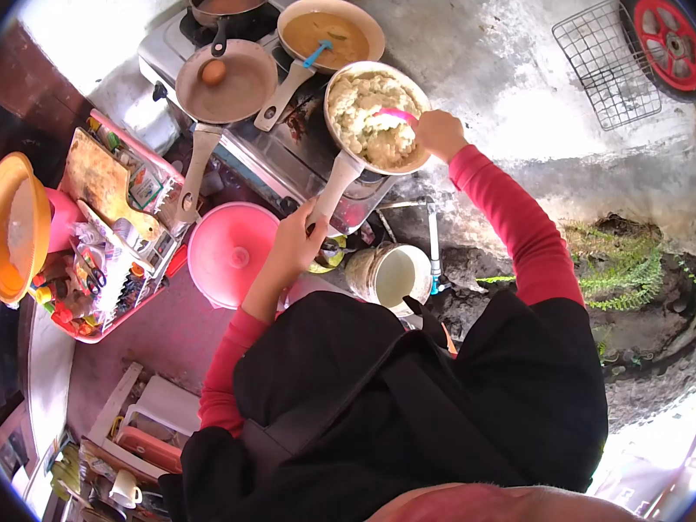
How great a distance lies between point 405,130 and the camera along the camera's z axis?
48.2cm

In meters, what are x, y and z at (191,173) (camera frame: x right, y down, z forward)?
(-0.252, -0.138, 0.361)

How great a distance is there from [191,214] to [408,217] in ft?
3.421

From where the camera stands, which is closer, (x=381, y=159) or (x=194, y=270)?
(x=381, y=159)

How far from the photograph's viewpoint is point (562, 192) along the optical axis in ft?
1.968

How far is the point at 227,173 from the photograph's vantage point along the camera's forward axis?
1.122 m

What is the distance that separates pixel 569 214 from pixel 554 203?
0.211 feet

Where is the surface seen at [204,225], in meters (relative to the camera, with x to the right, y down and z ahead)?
(-0.446, -0.108, 0.746)

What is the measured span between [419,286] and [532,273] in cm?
95.4

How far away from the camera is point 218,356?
31.7cm

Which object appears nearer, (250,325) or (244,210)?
(250,325)

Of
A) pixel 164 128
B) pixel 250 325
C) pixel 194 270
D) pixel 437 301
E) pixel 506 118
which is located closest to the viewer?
pixel 250 325

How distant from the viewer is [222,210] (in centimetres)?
76.7

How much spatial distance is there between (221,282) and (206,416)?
533mm

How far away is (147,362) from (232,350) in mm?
1171

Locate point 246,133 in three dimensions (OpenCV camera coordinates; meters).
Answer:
(-0.224, -0.278, 0.510)

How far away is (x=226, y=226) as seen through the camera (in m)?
0.764

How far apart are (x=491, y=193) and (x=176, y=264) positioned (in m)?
1.247

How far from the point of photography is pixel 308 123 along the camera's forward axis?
0.506m

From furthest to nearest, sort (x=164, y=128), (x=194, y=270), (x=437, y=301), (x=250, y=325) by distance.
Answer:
(x=437, y=301) → (x=164, y=128) → (x=194, y=270) → (x=250, y=325)

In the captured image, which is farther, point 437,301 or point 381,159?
point 437,301

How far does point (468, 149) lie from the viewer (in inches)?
13.30

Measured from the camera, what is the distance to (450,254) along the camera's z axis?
1203 mm
